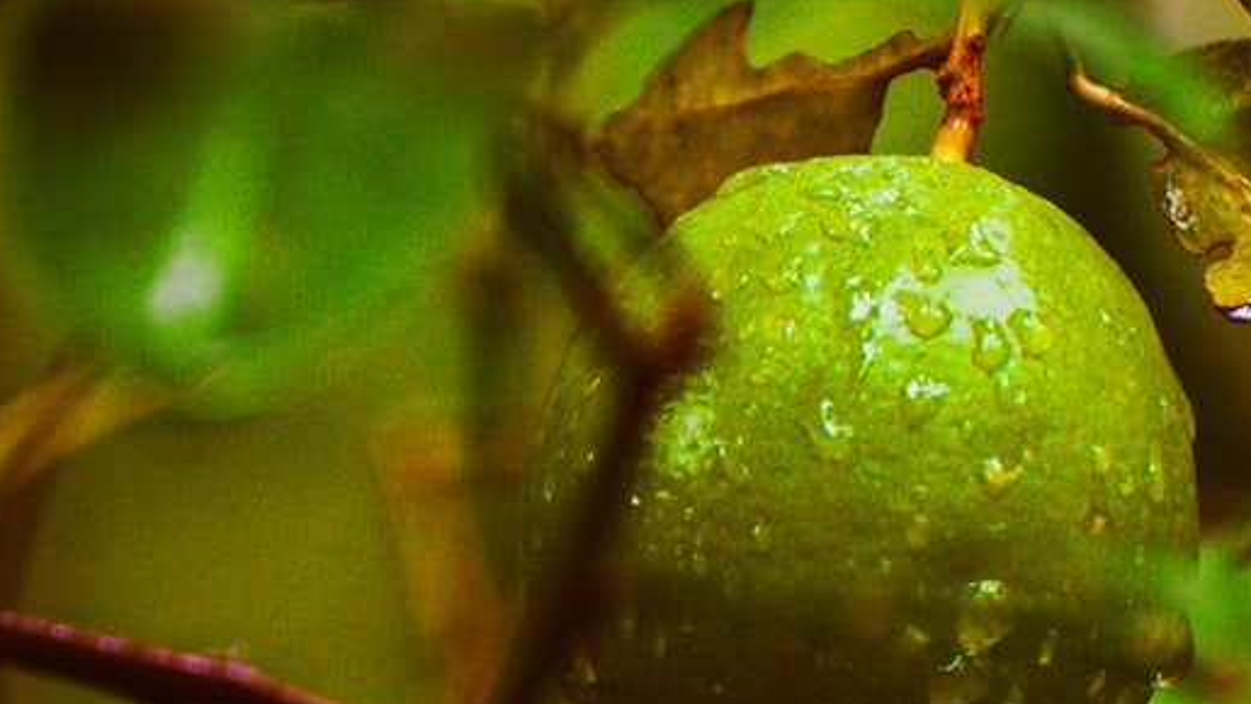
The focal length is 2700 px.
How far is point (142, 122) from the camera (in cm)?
30.4
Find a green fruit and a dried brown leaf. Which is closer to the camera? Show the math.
Green fruit: pixel (885, 515), depth ≈ 18.2 cm
Dried brown leaf: pixel (746, 110), depth ≈ 21.5 cm
Compare the depths: 18.2 < 21.5
Answer: green fruit
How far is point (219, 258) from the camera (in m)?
0.299
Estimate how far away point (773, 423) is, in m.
0.185
